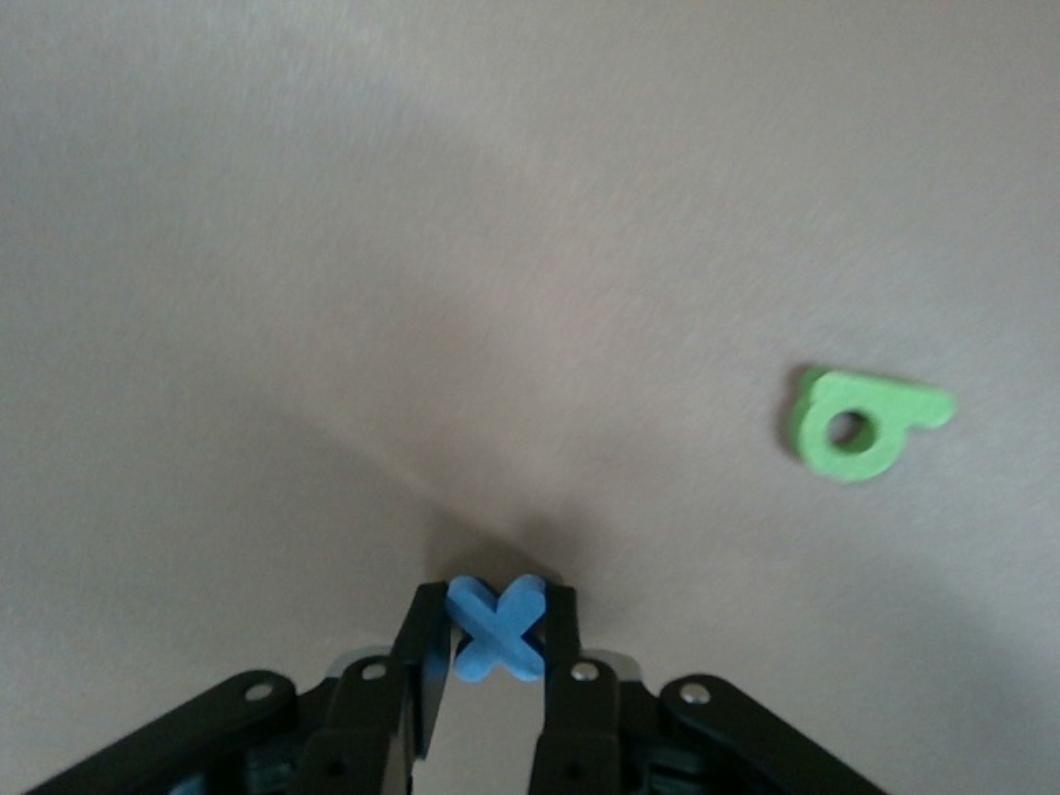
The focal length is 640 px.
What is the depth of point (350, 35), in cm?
13.4
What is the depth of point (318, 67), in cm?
13.5
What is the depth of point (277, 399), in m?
0.149
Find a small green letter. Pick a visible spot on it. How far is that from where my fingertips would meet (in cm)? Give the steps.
Where the fingertips would meet: pixel (494, 647), depth ≈ 16.4 cm
Small green letter: pixel (885, 406), depth ≈ 14.2 cm
Ahead = object depth - fingertip depth = 14.2 - 16.4 = -2.2 cm
Right of the fingertips ≈ 8.8 cm
Down from the fingertips ≈ -6.2 cm
Straight-line distance = √(ahead² + right² + down²) = √((-2.2)² + 8.8² + (-6.2)²) = 11.0 cm
